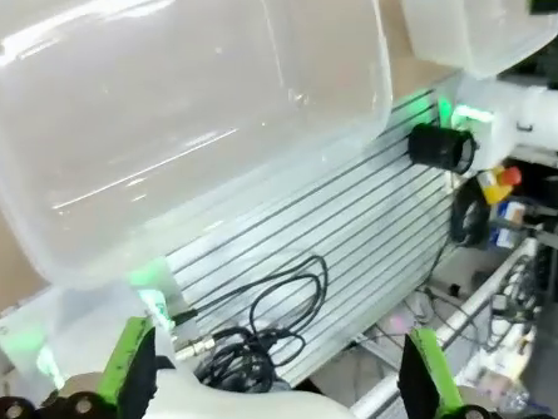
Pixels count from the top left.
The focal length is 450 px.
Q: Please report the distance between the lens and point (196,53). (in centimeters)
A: approximately 43.1cm
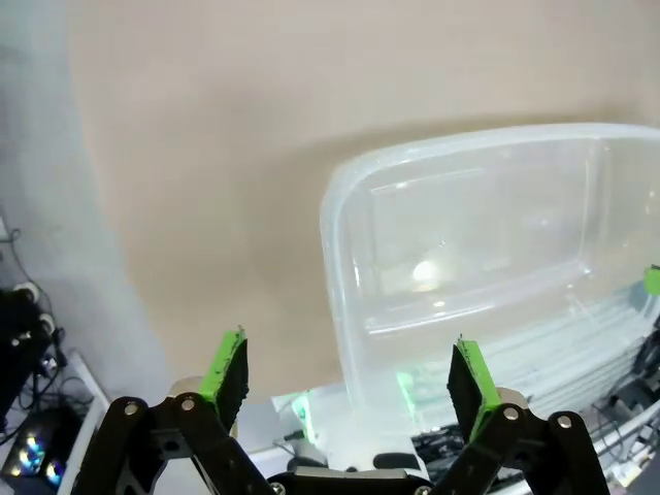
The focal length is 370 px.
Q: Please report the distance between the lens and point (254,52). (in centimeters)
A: approximately 24.3cm
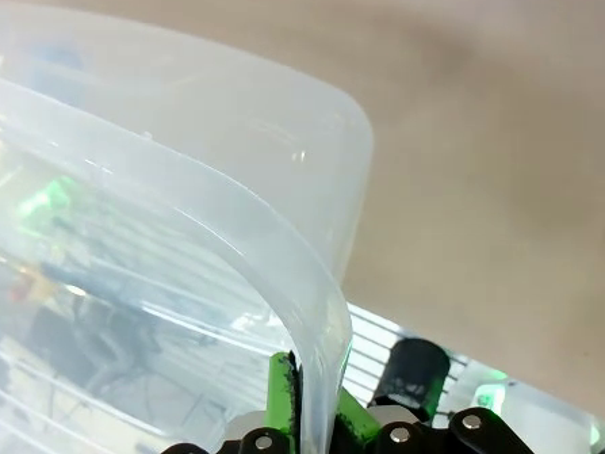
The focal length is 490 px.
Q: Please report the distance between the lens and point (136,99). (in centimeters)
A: approximately 37.5cm
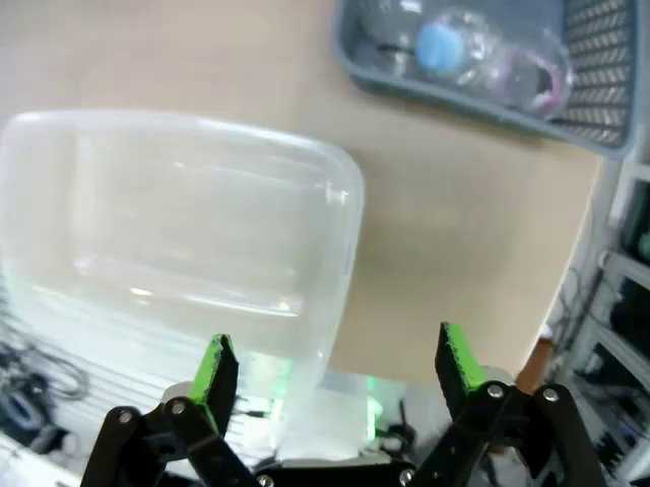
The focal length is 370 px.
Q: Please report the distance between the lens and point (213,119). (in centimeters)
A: approximately 32.6cm
